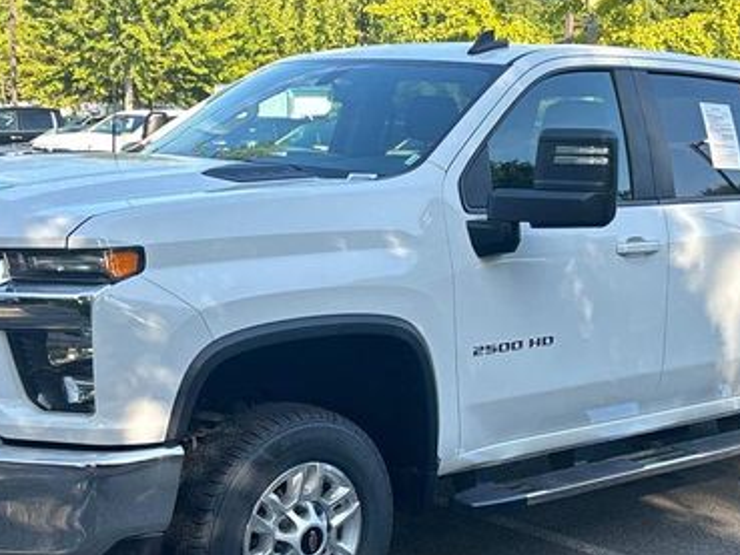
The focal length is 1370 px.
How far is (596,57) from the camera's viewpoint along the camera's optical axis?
5.44 meters

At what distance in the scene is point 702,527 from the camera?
595 cm

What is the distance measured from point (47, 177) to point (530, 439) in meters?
1.94

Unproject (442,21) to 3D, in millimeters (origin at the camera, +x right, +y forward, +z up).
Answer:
(1193, 22708, 4223)

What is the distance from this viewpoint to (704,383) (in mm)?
5665

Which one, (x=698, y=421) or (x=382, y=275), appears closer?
(x=382, y=275)

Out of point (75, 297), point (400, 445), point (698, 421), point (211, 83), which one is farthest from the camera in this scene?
point (211, 83)

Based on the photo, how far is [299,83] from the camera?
5.63 meters

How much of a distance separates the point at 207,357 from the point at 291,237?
0.48 m

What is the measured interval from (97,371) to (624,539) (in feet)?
9.11

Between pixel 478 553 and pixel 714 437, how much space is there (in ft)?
3.78

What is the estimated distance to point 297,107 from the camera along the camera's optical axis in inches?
215

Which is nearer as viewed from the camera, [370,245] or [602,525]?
[370,245]

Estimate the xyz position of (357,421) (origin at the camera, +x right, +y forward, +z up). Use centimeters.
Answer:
(-4, 491, -52)

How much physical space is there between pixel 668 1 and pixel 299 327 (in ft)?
62.2

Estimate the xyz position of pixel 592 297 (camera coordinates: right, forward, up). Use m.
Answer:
(0.83, 5.08, -0.07)

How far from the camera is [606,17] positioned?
21316 millimetres

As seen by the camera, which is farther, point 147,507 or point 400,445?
point 400,445

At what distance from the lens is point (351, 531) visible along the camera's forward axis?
4.50m

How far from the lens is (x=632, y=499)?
6.37m

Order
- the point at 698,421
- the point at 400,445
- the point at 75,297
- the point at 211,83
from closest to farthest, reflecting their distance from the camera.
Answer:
the point at 75,297 → the point at 400,445 → the point at 698,421 → the point at 211,83

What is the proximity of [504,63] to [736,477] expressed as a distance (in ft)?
9.31

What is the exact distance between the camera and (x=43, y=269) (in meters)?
3.88
